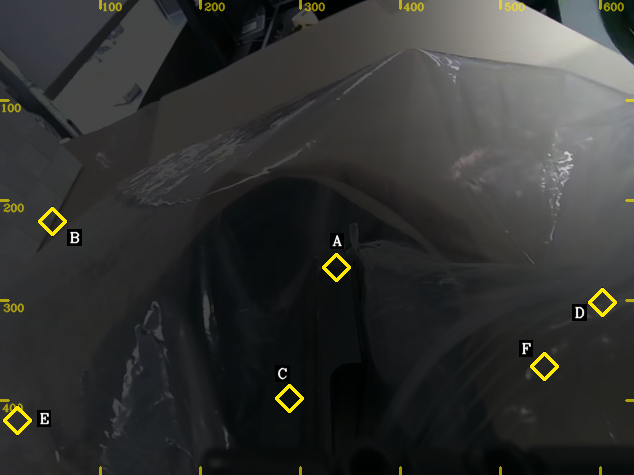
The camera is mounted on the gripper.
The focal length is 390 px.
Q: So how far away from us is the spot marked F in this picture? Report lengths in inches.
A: 4.4
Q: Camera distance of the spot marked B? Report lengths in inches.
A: 13.3
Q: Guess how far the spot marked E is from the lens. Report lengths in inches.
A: 6.4
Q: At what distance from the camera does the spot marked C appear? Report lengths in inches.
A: 2.5
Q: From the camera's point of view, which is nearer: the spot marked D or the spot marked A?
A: spot marked A
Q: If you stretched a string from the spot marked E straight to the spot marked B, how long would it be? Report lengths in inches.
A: 8.8
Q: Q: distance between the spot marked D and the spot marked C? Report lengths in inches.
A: 4.4
